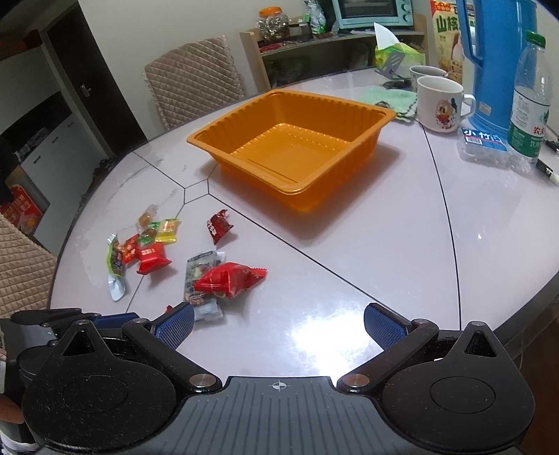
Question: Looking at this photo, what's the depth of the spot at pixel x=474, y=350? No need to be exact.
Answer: Roughly 3 in.

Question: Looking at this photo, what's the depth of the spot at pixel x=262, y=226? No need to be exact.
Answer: Roughly 13 in.

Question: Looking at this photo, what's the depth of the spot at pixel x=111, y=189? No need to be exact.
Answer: Roughly 21 in.

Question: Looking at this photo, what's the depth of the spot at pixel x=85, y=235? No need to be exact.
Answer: Roughly 18 in.

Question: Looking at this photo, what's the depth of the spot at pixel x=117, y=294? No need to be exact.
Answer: Roughly 12 in.

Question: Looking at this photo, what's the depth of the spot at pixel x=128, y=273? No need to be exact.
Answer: Roughly 13 in.

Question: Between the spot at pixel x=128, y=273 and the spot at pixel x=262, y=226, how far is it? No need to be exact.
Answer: Roughly 8 in.

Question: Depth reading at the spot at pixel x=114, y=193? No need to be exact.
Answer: Roughly 20 in.

